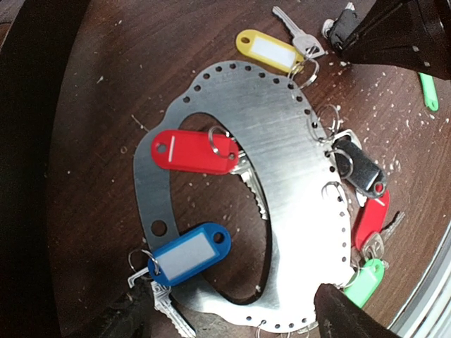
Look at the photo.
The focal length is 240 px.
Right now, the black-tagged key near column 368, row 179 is 11.1 cm from the gripper tips.
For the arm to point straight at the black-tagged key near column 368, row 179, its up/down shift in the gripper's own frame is 2.7 cm up.
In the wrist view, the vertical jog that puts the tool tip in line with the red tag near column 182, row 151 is 4.6 cm up.
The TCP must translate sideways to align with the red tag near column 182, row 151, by 2.9 cm to the left.
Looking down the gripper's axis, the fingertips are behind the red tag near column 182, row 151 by 5.6 cm.
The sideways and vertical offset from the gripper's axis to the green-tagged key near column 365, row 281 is 8.9 cm to the right and 3.4 cm down.
